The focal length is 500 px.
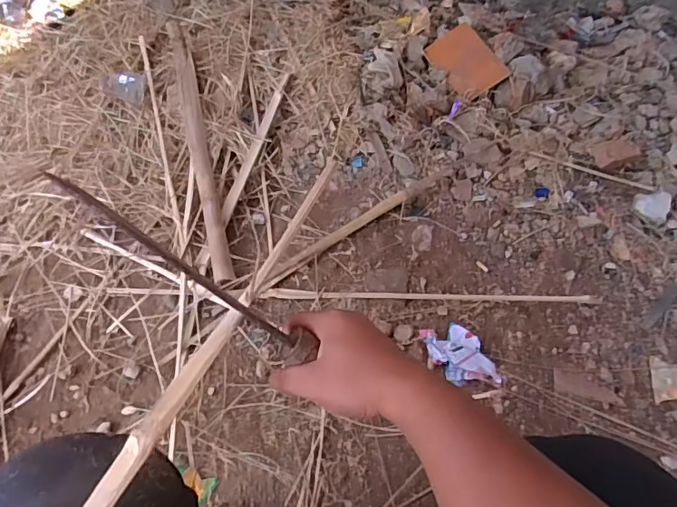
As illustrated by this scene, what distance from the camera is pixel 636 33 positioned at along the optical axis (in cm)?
133.3

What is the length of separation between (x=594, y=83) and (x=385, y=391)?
3.780ft

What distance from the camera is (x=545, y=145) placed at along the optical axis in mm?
1098

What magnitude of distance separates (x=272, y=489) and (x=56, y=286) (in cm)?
53.3

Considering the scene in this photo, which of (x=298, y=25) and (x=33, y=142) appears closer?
(x=33, y=142)

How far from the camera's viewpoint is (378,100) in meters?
1.126

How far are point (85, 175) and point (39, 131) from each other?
0.547ft

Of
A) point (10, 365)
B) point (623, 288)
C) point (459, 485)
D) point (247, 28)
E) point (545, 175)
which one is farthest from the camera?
point (247, 28)

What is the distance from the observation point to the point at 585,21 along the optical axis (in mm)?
1369

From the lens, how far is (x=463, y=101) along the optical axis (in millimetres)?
1147

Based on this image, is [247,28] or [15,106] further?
[247,28]

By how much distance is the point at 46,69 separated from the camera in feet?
3.792

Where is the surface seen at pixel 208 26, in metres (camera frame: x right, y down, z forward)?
(-0.329, -0.577, 1.274)

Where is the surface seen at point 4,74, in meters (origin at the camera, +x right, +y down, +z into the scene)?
(-0.779, -0.417, 1.167)

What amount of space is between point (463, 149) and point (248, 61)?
0.559 m

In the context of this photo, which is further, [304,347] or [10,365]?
[10,365]

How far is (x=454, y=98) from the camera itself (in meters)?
1.155

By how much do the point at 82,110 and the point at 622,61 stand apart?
1.298 m

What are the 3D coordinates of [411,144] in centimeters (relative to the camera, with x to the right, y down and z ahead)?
(15.9, -23.9, 110.3)

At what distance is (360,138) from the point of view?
1108mm

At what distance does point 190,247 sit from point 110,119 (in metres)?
0.398

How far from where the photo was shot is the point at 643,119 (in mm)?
1140

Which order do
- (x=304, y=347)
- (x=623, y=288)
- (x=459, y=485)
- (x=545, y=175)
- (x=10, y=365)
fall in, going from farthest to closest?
(x=545, y=175) > (x=623, y=288) > (x=10, y=365) > (x=304, y=347) > (x=459, y=485)
